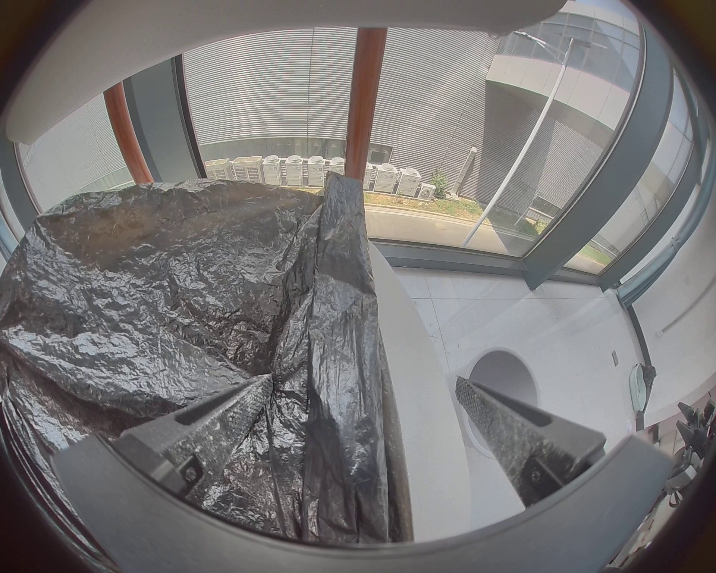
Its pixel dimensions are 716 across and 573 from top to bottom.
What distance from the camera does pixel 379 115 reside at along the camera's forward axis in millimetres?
380

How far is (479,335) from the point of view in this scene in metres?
0.634

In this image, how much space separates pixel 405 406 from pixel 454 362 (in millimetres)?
562

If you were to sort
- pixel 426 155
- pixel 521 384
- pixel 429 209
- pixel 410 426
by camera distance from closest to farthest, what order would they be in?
pixel 410 426 < pixel 521 384 < pixel 426 155 < pixel 429 209

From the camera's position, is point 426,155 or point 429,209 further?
point 429,209

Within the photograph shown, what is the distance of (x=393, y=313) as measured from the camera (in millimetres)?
147

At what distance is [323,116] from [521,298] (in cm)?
108.5

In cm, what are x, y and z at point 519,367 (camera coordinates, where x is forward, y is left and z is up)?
(34.3, -36.6, -18.3)

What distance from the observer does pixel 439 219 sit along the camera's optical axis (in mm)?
667

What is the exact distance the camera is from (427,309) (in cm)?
66.2

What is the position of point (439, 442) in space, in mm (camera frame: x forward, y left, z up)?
(100, -53, -101)

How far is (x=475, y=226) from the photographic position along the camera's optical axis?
68.8 cm

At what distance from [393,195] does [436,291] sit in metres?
0.386

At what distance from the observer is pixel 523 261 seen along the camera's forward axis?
0.851 meters

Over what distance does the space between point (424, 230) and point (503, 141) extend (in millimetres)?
414

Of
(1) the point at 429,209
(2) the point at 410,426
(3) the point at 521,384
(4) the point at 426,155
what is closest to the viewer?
(2) the point at 410,426

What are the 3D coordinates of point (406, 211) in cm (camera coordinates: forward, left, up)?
(63.8, -16.5, 26.3)

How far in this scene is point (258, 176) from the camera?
49.0cm

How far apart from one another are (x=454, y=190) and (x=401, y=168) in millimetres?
202

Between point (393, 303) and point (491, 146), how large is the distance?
0.626 m

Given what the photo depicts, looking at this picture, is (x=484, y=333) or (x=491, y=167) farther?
(x=484, y=333)

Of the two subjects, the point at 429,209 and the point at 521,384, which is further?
the point at 429,209

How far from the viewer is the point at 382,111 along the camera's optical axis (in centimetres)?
37.1
